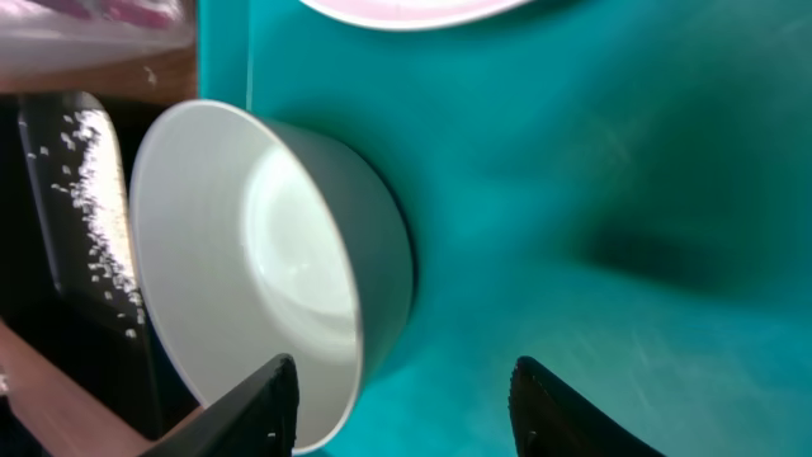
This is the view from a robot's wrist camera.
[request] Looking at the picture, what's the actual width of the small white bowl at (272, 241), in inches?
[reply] About 4.7 inches, judging by the image.
